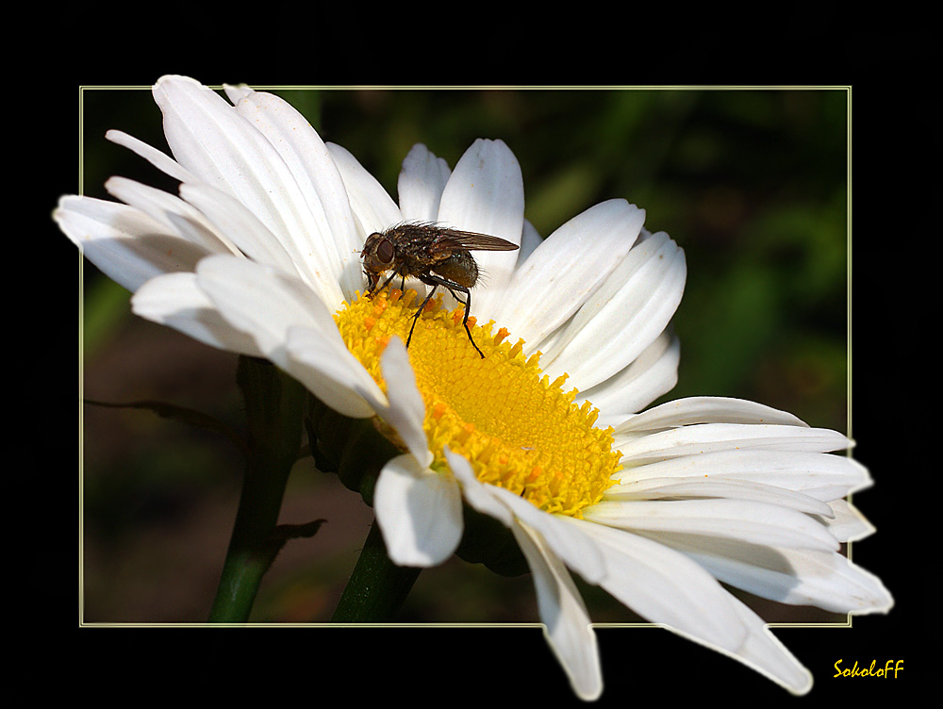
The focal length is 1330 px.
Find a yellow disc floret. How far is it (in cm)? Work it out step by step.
Location: (490, 402)
Endpoints: (357, 297), (603, 489)
Size in the image = √((603 - 357)² + (489 - 297)²) = 312 px
True size ≈ 1.6 cm
Depth = focal length × true size / size in the image = 1330 × 1.6 / 312 = 6.8 cm
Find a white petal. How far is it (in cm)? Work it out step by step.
Location: (717, 520)
Endpoints: (587, 509), (834, 537)
Size in the image = √((834 - 587)² + (537 - 509)²) = 249 px
True size ≈ 1.1 cm
Depth = focal length × true size / size in the image = 1330 × 1.1 / 249 = 5.9 cm
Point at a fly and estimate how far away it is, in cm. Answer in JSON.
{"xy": [428, 260], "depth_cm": 7.0}
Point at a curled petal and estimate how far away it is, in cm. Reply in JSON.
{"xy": [418, 513], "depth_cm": 5.4}
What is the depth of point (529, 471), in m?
0.064
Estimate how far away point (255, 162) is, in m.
0.066
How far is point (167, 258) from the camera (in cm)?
6.1
